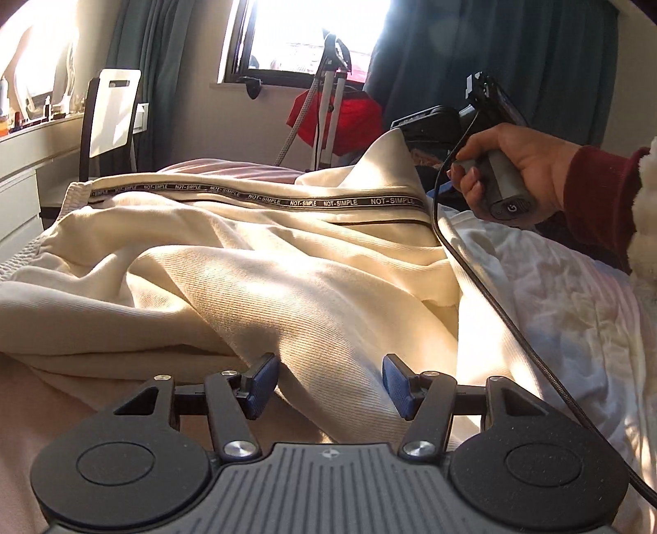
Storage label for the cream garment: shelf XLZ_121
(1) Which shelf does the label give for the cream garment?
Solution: The label gives shelf XLZ_121 for the cream garment.
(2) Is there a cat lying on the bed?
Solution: No, there is no cat on the bed.
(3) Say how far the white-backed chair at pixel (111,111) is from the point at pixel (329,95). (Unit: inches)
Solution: 33.9
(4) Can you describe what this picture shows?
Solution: A cream garment with a dark lettered strip lies spread over a bed in a sunlit bedroom, with a black gripper in front and a person's hand holding a dark corded device on the right.
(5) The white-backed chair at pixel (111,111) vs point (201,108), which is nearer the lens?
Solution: white-backed chair at pixel (111,111)
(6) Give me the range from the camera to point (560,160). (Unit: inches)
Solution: 7.4
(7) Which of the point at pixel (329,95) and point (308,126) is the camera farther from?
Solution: point (308,126)
